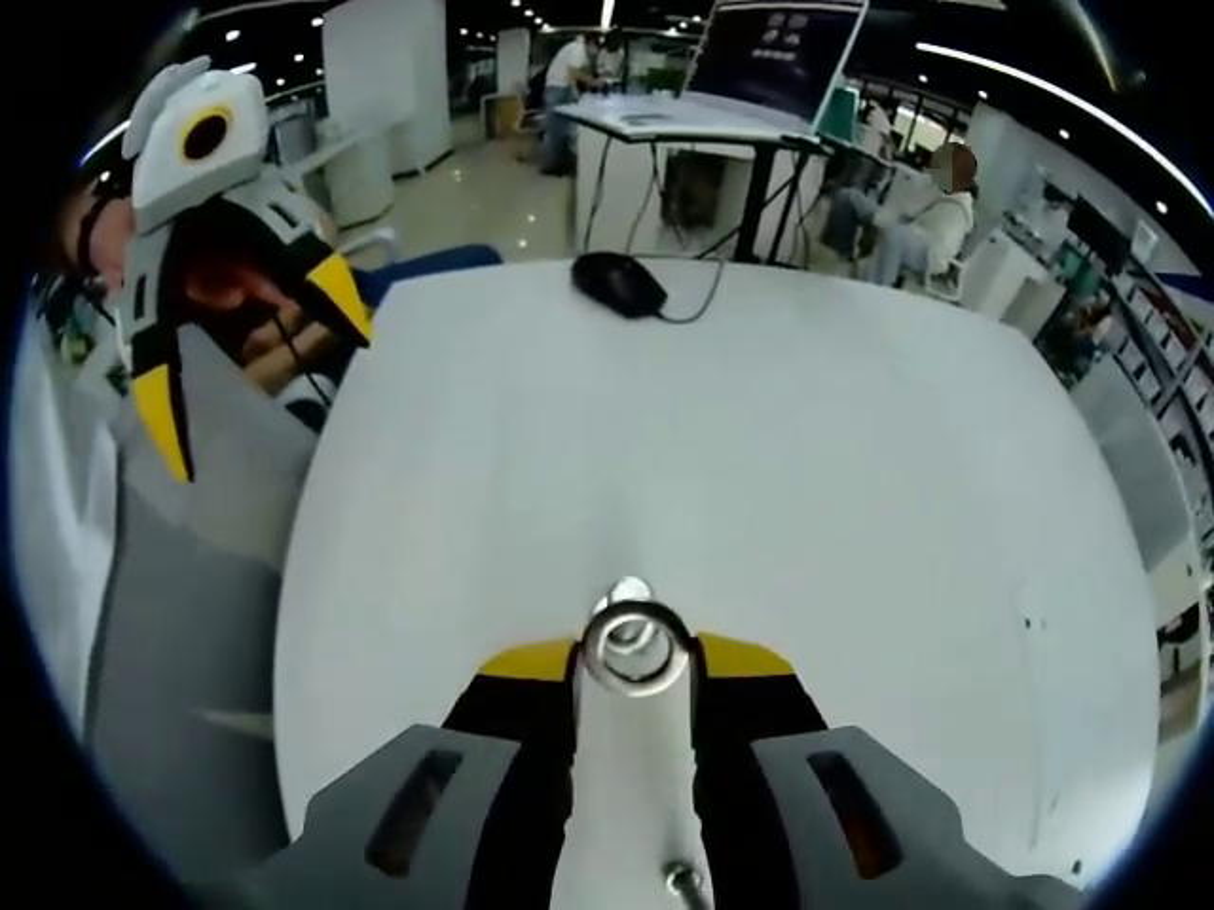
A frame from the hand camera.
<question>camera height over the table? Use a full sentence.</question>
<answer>The lens's height over the table is 0.224 meters.</answer>
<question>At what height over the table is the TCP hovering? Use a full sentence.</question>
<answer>The fingertips are 0.085 meters off the table.</answer>
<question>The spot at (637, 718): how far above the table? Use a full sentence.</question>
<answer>Relative to the table, the height of the spot at (637, 718) is 0.000 meters.</answer>
